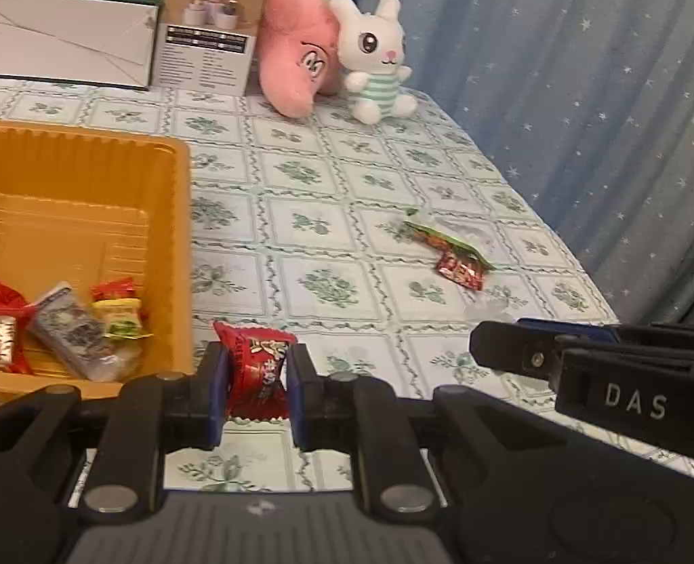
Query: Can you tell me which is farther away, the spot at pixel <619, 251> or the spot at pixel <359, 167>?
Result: spot at pixel <619, 251>
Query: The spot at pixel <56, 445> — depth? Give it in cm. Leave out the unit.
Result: 7.3
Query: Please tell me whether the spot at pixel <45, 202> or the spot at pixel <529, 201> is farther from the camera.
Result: spot at pixel <529, 201>
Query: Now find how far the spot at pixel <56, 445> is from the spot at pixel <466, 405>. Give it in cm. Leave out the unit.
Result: 7.4
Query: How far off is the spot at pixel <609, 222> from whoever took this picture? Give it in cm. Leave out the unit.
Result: 122.3
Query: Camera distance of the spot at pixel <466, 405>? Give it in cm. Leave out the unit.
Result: 9.4
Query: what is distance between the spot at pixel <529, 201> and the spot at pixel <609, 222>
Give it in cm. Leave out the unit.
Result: 30.2
